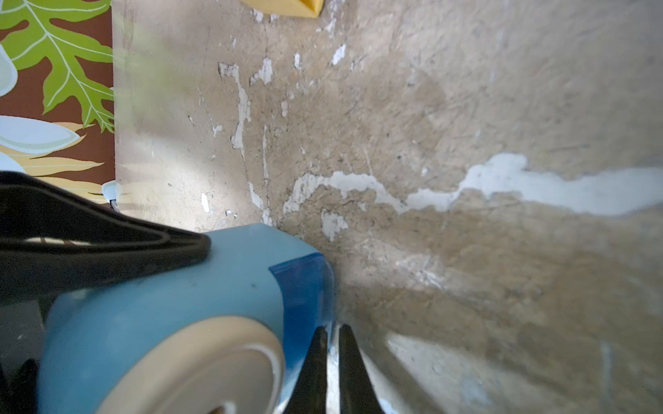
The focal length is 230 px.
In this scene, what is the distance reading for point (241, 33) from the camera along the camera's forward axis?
0.149 meters

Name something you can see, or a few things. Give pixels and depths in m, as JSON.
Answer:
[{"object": "tray", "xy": [303, 283], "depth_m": 0.092}]

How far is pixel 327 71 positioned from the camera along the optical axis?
0.344ft

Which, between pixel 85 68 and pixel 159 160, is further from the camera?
pixel 85 68

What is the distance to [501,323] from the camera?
0.068 m

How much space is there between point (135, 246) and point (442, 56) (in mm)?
113

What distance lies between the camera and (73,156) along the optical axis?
1.573ft

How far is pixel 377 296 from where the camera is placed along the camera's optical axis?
94mm

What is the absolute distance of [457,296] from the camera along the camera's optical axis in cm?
7.5

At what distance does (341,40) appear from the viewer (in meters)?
0.099

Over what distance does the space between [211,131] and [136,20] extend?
0.283 metres

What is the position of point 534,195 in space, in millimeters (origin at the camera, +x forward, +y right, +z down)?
(62, 54, -3)

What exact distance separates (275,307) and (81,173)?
0.664 metres

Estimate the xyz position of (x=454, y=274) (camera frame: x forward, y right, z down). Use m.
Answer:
(0.075, 0.041, 0.020)

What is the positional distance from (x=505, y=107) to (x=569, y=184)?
0.95 inches

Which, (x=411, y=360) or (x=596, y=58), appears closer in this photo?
(x=596, y=58)

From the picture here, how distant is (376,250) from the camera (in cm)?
9.4
